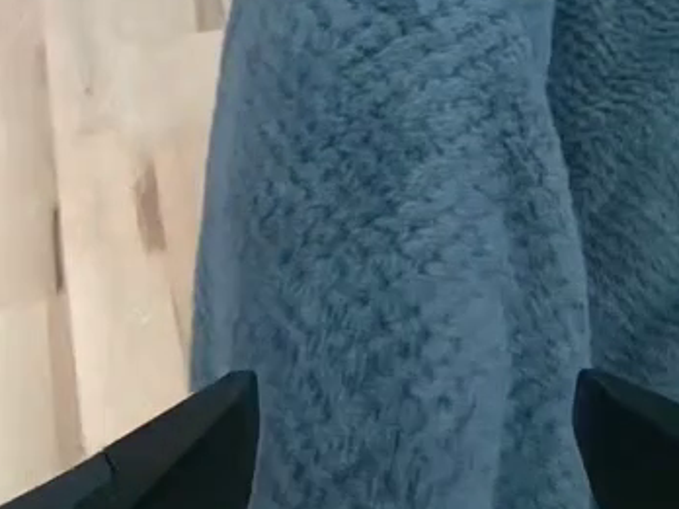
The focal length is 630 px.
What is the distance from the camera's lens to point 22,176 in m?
0.290

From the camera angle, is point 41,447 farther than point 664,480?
Yes

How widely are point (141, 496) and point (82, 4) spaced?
31.7cm

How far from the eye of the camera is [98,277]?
0.887 ft

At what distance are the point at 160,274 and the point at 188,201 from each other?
0.112 feet

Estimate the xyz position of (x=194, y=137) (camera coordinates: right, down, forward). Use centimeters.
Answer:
(-6.5, -5.2, 29.2)

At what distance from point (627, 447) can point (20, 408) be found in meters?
0.238

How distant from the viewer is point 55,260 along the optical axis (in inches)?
10.80

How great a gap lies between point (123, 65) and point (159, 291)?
115mm

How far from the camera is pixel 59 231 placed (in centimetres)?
27.9

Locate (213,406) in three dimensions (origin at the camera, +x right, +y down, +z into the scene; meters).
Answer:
(-0.017, 0.021, 0.087)

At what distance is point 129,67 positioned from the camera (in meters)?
0.308

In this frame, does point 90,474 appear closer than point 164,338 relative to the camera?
Yes

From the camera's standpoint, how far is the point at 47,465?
244mm

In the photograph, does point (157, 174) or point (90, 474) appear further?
point (157, 174)

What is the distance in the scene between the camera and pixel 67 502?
0.201 feet

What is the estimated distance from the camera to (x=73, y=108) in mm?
301

